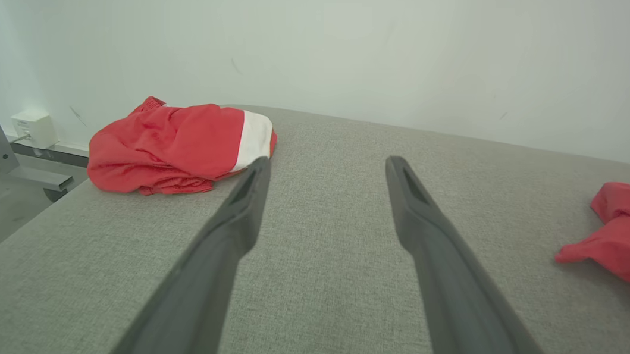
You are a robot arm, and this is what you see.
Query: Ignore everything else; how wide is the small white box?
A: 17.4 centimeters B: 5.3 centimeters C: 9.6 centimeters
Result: C: 9.6 centimeters
